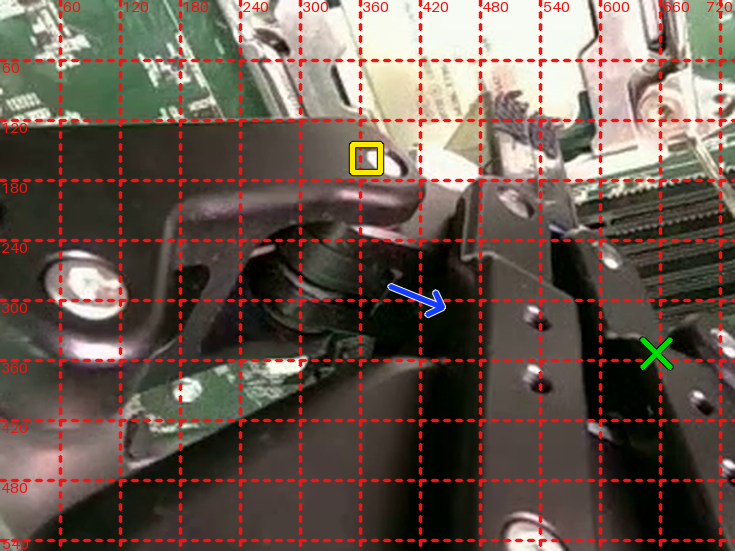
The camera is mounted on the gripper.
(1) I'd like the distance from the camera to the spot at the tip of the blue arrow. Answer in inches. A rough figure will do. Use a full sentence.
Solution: The camera sees the spot at the tip of the blue arrow at a depth of 4 in.
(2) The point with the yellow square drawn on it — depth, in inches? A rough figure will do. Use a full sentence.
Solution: The distance between the lens and the point with the yellow square drawn on it is 5 in.
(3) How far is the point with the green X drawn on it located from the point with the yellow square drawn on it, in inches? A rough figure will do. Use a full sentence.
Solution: The point with the green X drawn on it and the point with the yellow square drawn on it sit about 2 in from each other.
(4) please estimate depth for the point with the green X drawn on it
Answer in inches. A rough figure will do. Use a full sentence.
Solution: The depth of the point with the green X drawn on it is 4 in.
